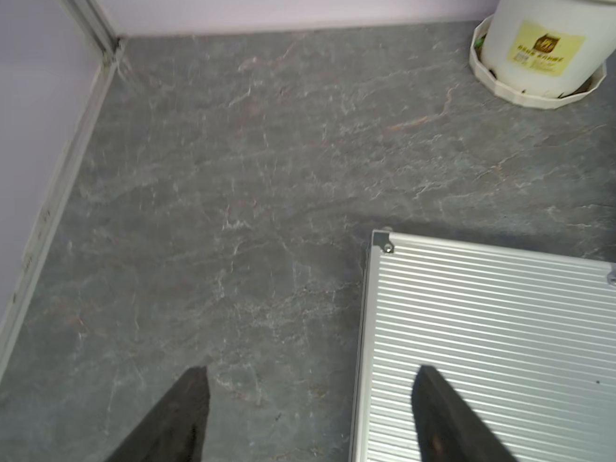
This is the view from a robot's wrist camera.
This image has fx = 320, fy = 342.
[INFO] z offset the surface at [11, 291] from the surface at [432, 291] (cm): 8.8
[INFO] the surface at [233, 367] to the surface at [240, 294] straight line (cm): 6.4
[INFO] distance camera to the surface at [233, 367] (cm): 30.5
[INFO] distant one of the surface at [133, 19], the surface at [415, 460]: surface at [133, 19]
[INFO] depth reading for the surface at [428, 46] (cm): 45.2
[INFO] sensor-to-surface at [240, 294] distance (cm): 33.0
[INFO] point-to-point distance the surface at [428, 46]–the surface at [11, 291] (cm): 60.4
